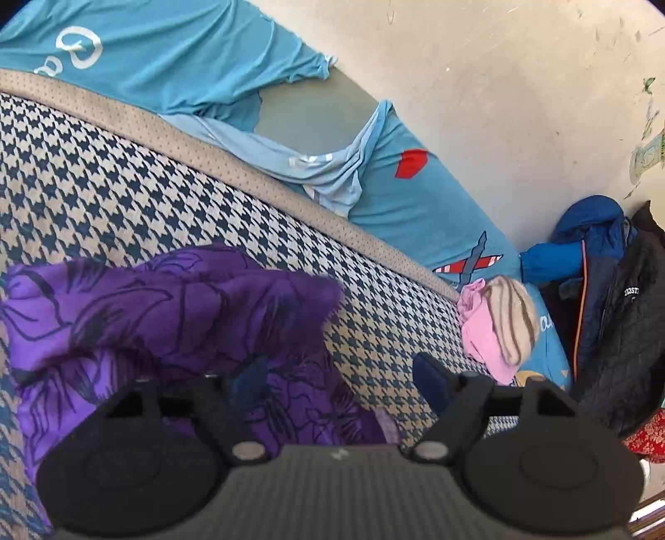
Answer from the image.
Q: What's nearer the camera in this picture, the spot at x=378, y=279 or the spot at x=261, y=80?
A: the spot at x=261, y=80
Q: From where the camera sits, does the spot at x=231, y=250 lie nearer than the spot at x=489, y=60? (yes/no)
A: yes
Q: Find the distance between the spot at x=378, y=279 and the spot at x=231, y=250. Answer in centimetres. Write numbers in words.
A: twenty-six centimetres
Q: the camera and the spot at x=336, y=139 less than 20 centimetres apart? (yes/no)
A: no
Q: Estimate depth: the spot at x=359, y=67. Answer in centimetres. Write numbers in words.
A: thirty-seven centimetres
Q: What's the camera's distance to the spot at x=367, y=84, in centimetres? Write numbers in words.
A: thirty-nine centimetres
